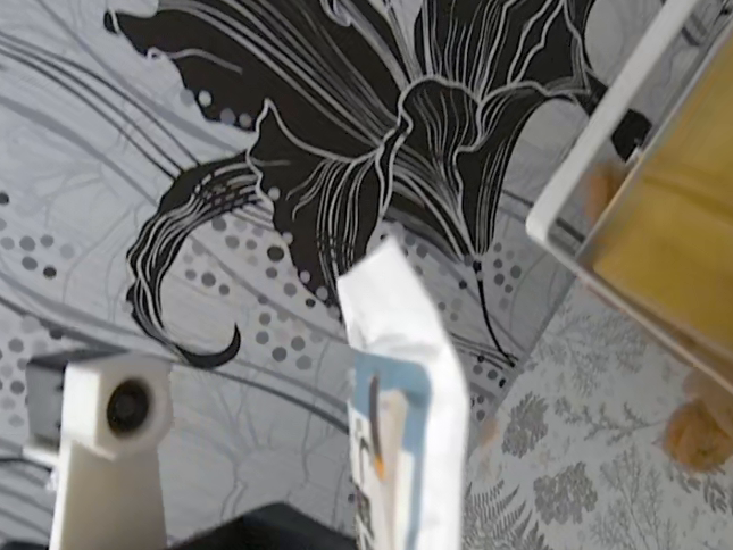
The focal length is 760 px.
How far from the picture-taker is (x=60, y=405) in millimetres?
281

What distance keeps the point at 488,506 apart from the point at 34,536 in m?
0.420

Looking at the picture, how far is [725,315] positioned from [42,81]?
56.8cm

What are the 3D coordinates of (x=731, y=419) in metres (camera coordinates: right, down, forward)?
(0.238, 0.088, 0.475)

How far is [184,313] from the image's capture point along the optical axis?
0.706 m

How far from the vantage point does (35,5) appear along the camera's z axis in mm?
609

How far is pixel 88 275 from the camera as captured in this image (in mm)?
667

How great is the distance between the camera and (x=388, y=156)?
0.743 m

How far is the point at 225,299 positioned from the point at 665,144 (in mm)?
532

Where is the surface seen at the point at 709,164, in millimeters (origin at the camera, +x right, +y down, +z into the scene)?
(101, -30, 219)

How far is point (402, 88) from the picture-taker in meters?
0.733

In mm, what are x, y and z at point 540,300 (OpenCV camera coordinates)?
(198, 29, 844)

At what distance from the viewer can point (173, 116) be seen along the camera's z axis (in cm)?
66.3

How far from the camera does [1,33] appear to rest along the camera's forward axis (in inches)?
23.80

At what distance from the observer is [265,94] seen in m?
0.688
